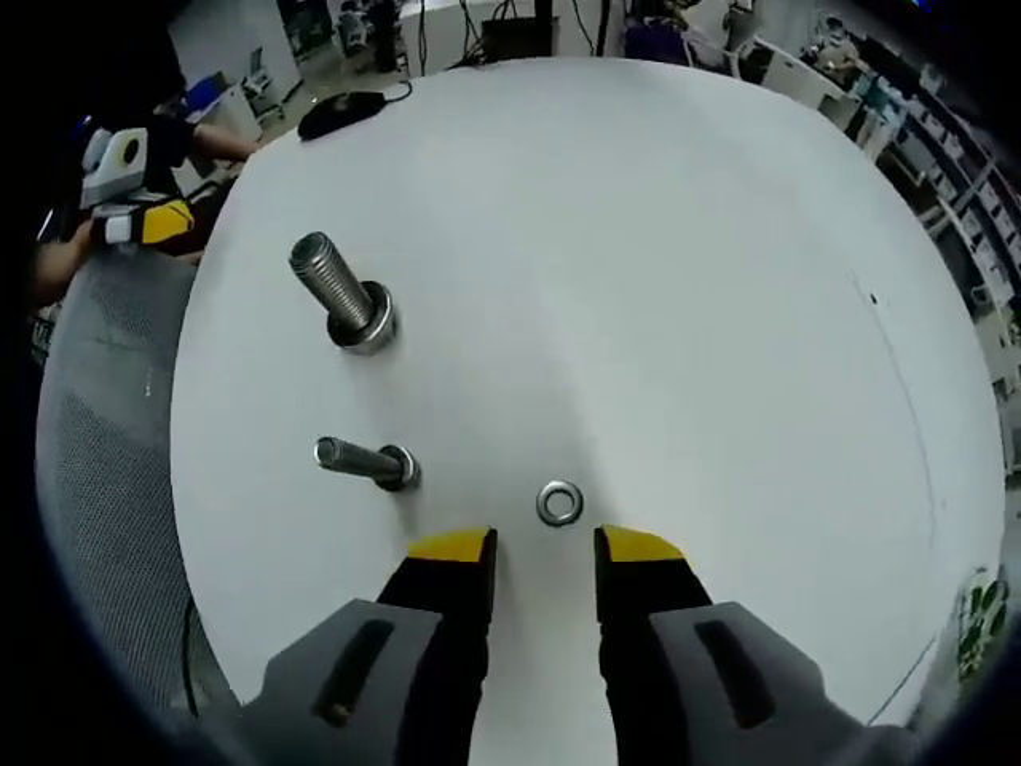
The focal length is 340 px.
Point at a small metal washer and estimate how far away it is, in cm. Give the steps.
Position in the image: (559, 487)
Opposite edges: (536, 503), (583, 503)
Span in pixels = 583 - 536 = 47 px
Physical span ≈ 1.9 cm
Depth = focal length × physical span / span in pixels = 340 × 1.9 / 47 = 13.7 cm
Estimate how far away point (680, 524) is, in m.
0.13
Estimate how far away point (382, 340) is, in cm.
14.5
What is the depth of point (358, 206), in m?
0.19
